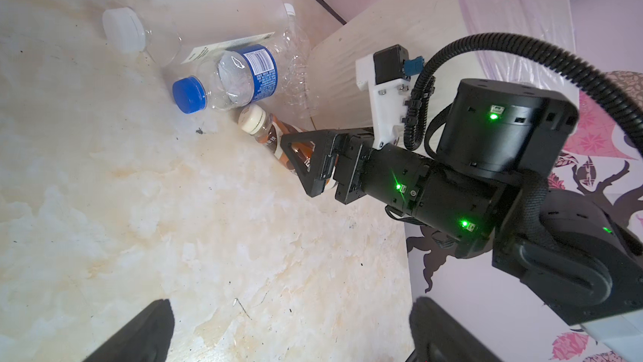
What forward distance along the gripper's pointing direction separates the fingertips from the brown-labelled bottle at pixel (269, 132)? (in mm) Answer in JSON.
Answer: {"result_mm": 235}
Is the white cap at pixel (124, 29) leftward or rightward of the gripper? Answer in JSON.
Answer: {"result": "left"}
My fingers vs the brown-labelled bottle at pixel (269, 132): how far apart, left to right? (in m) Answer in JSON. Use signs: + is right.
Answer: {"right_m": -0.021}
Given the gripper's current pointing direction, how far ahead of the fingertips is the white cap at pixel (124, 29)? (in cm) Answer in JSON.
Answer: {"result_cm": 16.4}
